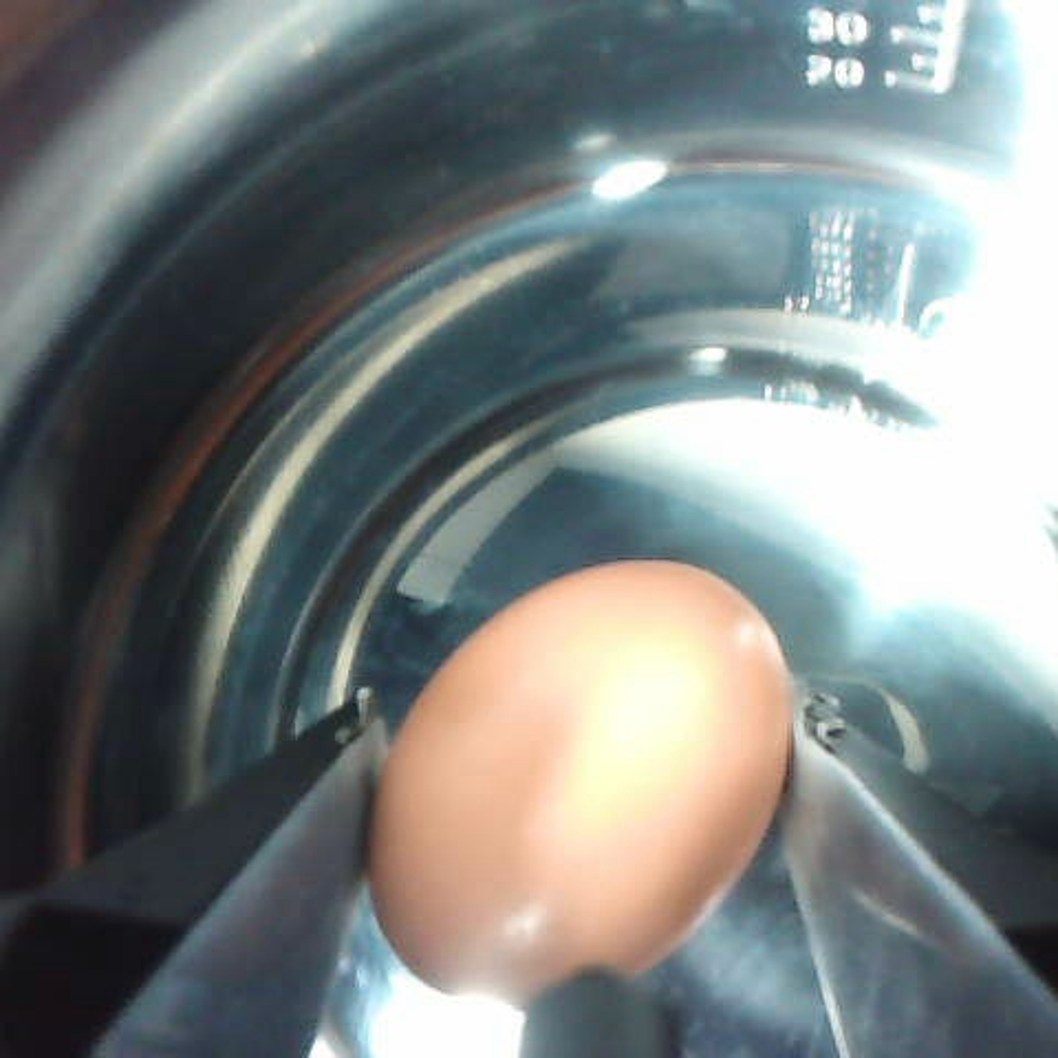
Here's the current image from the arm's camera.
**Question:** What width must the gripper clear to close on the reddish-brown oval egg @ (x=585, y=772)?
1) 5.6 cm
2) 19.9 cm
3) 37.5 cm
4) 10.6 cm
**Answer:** 1

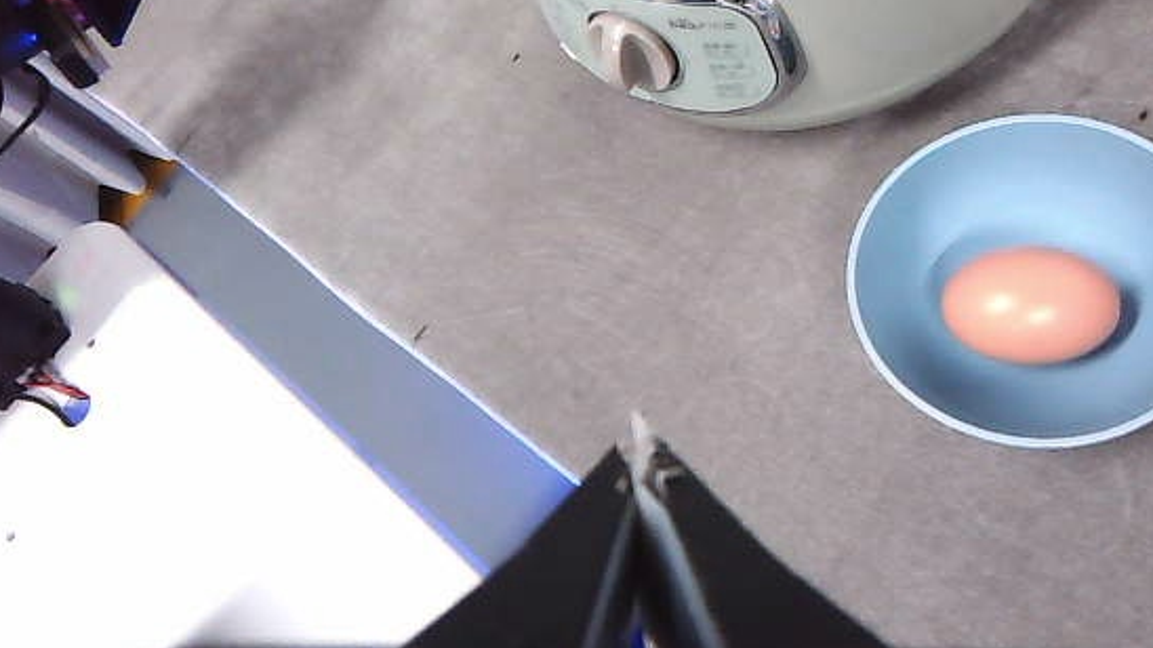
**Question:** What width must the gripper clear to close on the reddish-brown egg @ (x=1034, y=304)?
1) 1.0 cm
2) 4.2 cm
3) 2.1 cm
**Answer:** 2

